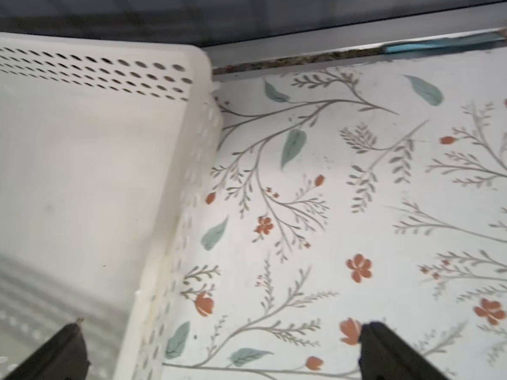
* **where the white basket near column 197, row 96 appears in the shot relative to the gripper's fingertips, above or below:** above
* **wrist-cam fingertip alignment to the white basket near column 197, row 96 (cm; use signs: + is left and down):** +1, -5
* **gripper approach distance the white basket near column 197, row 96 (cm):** 11
